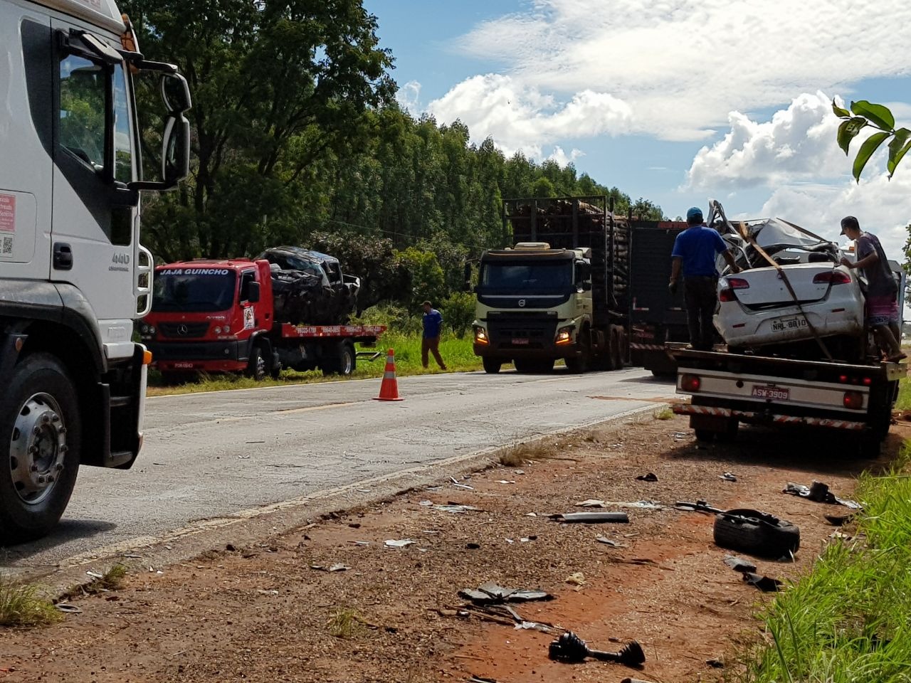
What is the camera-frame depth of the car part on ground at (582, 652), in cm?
452.3
